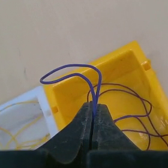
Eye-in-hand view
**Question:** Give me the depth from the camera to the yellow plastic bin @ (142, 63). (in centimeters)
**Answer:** 24.9 cm

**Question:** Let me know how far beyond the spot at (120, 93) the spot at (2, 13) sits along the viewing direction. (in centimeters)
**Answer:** 9.3 cm

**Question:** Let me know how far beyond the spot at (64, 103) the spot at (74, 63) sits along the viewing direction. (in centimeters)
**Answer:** 7.3 cm

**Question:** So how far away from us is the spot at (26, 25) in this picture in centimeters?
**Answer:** 39.7 cm

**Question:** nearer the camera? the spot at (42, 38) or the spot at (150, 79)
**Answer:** The spot at (150, 79)

